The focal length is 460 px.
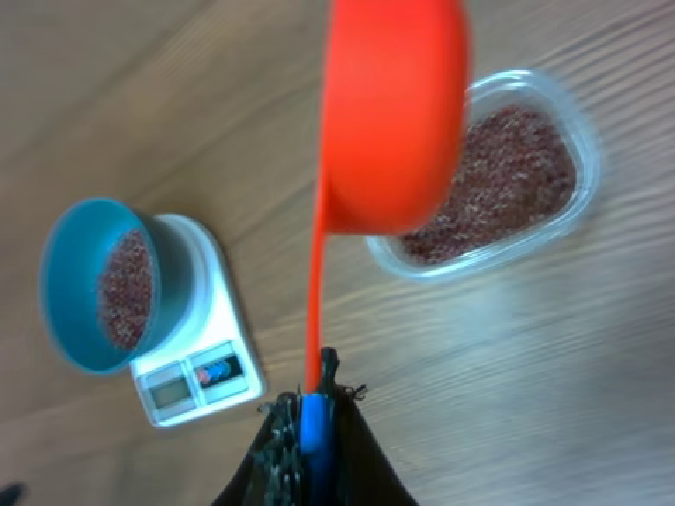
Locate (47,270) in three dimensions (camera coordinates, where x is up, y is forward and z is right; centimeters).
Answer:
(-1.8, 46.0, -29.9)

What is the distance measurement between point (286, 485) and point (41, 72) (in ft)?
2.372

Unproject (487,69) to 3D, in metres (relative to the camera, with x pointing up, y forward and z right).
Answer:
(0.151, 0.377, 0.123)

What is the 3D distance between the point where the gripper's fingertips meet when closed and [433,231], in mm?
281

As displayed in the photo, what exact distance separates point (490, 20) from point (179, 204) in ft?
1.203

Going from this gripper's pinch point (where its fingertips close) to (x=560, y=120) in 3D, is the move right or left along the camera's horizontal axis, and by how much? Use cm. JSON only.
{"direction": "right", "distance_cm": 14.4}

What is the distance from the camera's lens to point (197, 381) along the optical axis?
0.476m

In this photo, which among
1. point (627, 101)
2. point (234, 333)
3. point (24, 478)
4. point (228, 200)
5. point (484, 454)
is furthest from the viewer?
point (24, 478)

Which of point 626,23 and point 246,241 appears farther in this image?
point 246,241

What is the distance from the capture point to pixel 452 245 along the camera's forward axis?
1.148ft

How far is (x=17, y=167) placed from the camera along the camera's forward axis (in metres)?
0.666

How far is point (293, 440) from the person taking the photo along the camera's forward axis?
70 millimetres

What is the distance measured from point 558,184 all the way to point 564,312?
3.93 inches

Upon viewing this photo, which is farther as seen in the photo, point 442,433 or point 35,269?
point 35,269

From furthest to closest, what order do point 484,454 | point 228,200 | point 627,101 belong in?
1. point 228,200
2. point 484,454
3. point 627,101

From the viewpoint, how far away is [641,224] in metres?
0.326

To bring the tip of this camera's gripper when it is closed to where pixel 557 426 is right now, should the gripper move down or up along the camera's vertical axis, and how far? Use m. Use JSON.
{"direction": "down", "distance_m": 0.096}

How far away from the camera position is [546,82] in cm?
29.0

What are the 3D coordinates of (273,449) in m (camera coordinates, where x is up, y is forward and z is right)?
(-0.029, 0.067, -0.009)

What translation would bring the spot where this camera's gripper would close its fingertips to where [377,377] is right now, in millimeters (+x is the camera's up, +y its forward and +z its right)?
(-77, 314, 38)

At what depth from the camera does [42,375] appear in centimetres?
62.2

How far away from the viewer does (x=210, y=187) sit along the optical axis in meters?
0.502

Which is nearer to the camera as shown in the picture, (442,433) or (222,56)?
(442,433)

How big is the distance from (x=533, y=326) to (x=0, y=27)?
0.709 meters

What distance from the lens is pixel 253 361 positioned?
454mm

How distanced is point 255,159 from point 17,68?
0.393 metres

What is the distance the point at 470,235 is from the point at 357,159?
0.855ft
